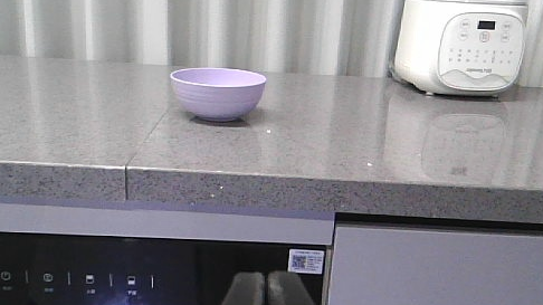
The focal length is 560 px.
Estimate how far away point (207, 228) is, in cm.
62.3
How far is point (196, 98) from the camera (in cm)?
73.8
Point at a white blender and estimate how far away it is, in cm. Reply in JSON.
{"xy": [468, 9], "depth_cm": 94.8}
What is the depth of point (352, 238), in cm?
62.7
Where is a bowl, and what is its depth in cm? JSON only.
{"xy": [219, 93], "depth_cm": 72.5}
